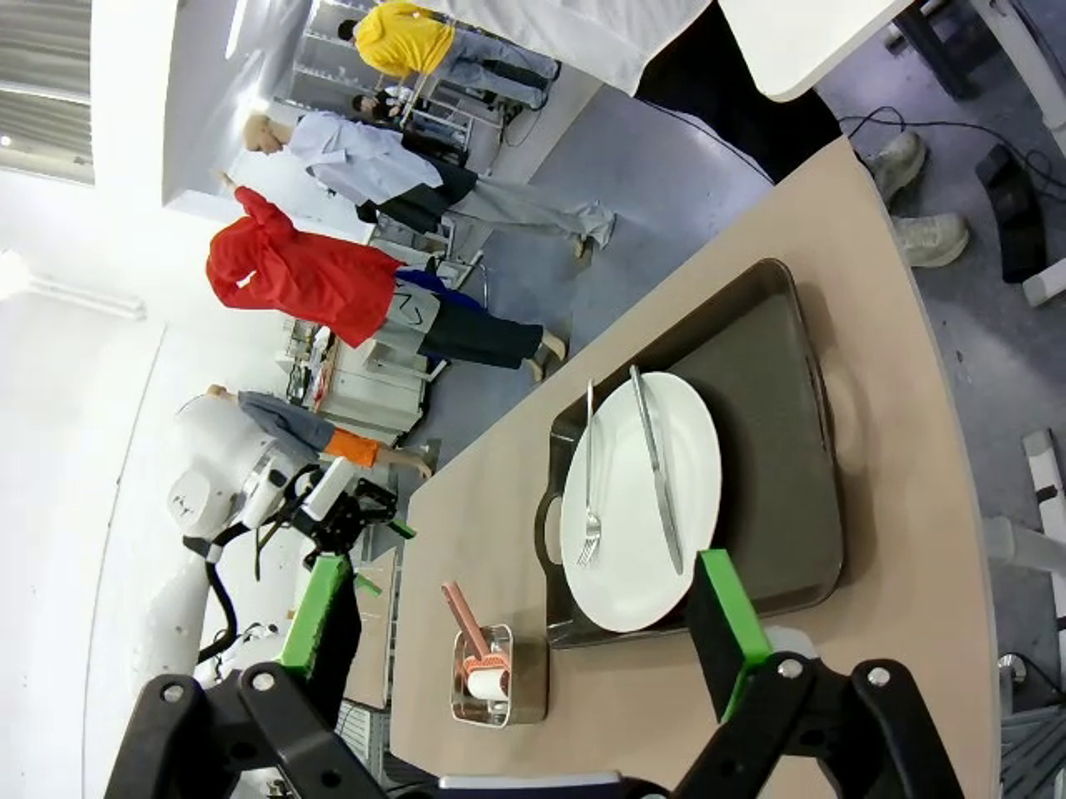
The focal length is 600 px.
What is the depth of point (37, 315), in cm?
415.8
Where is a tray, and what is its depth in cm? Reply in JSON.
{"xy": [742, 348], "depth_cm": 52.2}
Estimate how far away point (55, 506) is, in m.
3.78
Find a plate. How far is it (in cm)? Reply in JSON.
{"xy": [630, 586], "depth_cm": 56.1}
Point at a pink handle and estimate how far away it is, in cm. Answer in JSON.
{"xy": [453, 595], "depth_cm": 73.9}
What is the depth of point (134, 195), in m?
3.77
